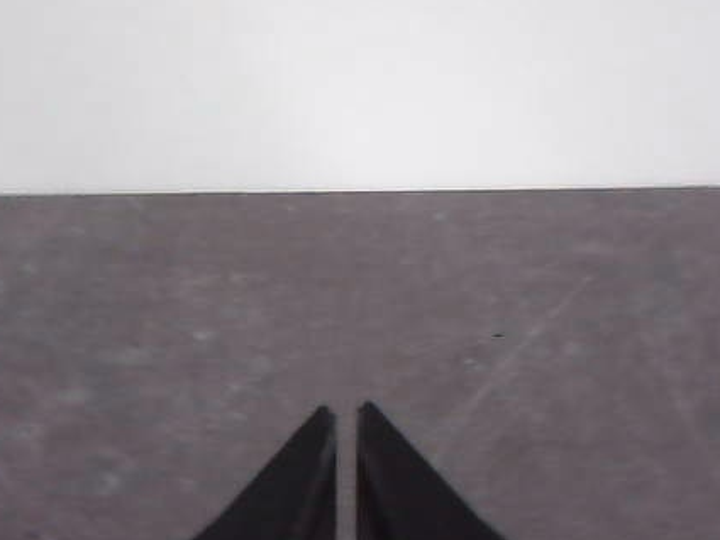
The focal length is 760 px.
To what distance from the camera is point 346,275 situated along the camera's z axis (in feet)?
1.85

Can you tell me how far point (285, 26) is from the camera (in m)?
0.65

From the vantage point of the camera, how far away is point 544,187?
2.420 ft

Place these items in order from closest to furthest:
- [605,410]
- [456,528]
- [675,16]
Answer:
[456,528]
[605,410]
[675,16]

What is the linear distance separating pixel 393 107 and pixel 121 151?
0.824 ft

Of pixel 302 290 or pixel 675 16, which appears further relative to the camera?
pixel 675 16

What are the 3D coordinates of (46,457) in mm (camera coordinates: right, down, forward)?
(-150, 90, 368)

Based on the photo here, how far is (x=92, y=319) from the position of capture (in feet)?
1.62

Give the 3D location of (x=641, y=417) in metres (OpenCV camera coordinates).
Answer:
(0.148, 0.078, 0.411)

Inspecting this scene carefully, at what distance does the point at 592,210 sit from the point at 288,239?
282 millimetres

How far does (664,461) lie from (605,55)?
0.42m

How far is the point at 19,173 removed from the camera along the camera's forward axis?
688mm

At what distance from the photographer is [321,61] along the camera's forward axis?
668mm

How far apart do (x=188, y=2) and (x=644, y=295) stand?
43.2 cm

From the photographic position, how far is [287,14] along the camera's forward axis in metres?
0.65

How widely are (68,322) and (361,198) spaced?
1.028 feet

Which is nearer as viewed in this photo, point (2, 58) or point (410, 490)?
point (410, 490)

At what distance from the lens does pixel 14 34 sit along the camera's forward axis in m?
0.64

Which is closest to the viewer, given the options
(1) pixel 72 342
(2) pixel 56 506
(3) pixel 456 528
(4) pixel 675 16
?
(3) pixel 456 528

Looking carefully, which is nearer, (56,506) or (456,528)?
(456,528)

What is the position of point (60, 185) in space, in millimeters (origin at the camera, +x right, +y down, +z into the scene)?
(-276, -78, 696)

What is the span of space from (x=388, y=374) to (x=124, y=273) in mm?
229

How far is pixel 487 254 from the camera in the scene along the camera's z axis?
23.73 inches
